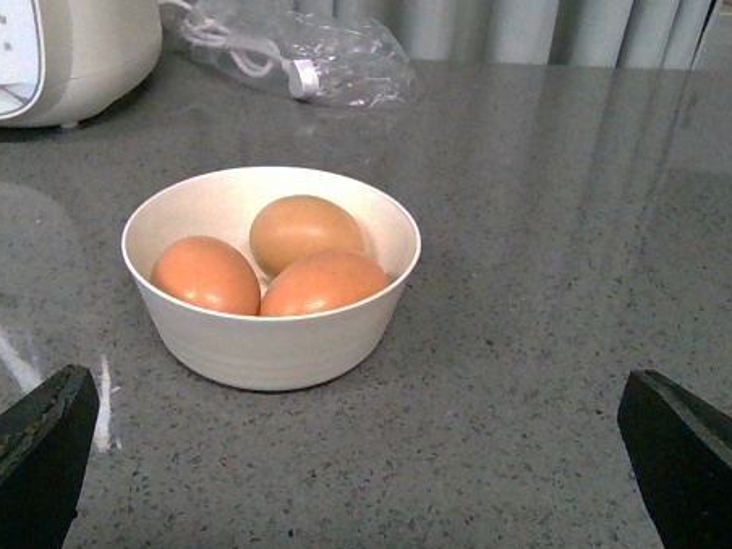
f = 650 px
* **left or right from the jaws to the white bowl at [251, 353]:** left
* **fingertip plane to the white bowl (mm):** 99
